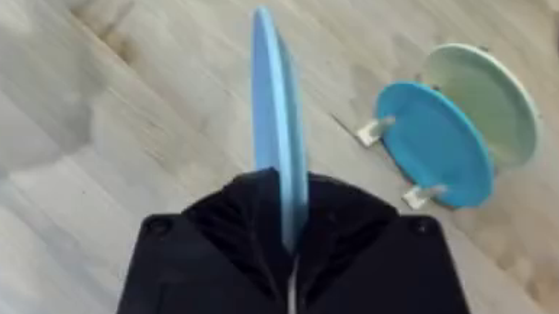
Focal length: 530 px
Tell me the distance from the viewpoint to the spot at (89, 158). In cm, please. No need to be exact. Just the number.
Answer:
46
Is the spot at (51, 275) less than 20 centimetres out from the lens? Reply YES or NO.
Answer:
NO
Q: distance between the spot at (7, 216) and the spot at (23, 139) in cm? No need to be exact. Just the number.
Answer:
7
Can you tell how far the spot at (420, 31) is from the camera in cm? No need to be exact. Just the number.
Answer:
49
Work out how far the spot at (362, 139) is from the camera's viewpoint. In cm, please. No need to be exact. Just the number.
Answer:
46
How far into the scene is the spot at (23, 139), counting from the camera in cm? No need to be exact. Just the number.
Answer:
46
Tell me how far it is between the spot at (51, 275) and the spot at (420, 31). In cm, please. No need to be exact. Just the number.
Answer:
39
